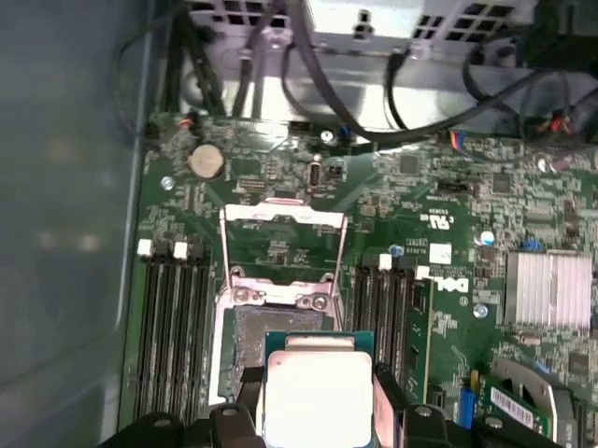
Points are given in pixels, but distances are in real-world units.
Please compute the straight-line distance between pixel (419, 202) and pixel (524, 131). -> 8.0 centimetres
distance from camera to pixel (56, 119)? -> 14.9 centimetres
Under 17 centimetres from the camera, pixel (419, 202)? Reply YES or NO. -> NO
